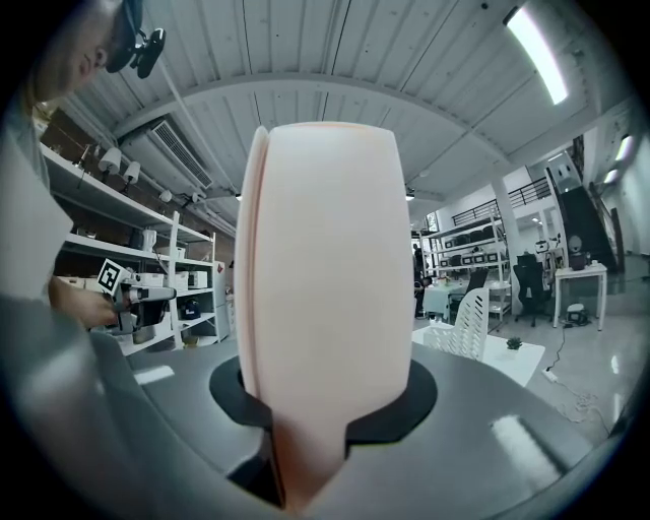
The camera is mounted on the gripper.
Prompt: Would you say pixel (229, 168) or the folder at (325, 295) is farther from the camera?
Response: Pixel (229, 168)

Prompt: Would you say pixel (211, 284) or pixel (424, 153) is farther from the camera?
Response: Pixel (211, 284)

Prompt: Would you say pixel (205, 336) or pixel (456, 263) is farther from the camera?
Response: Pixel (456, 263)

